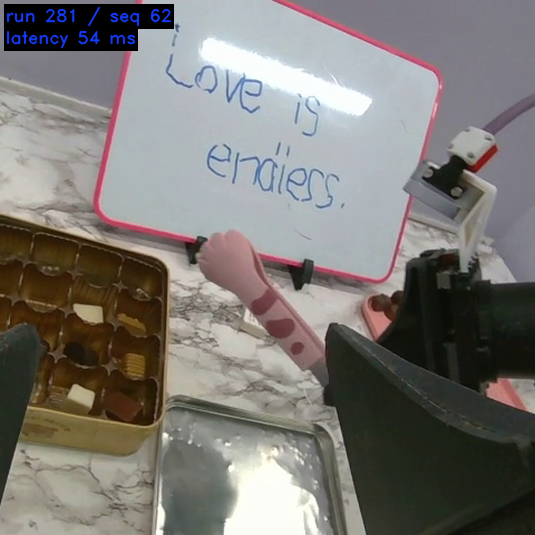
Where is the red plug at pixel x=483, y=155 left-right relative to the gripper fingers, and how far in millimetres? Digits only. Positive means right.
163
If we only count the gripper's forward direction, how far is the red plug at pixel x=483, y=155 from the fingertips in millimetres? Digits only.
138
